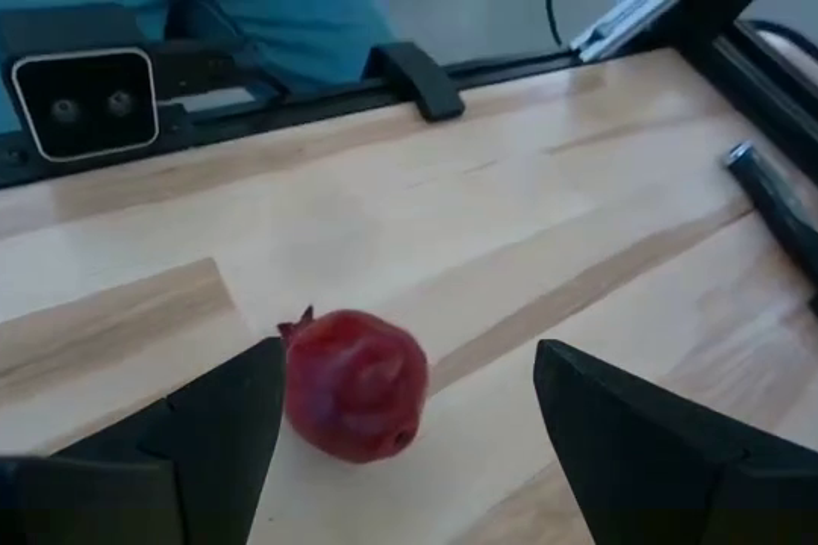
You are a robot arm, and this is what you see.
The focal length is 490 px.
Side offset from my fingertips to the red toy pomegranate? For the red toy pomegranate: 0.5 in left.
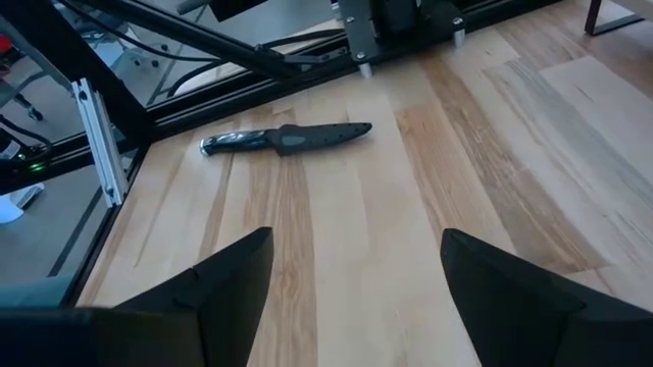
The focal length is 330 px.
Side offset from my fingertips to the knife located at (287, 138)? For the knife located at (287, 138): 2.0 in left.
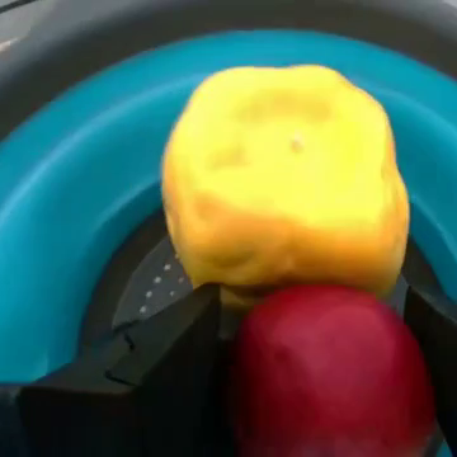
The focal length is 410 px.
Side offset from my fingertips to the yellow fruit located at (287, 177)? For the yellow fruit located at (287, 177): 0.3 in left.
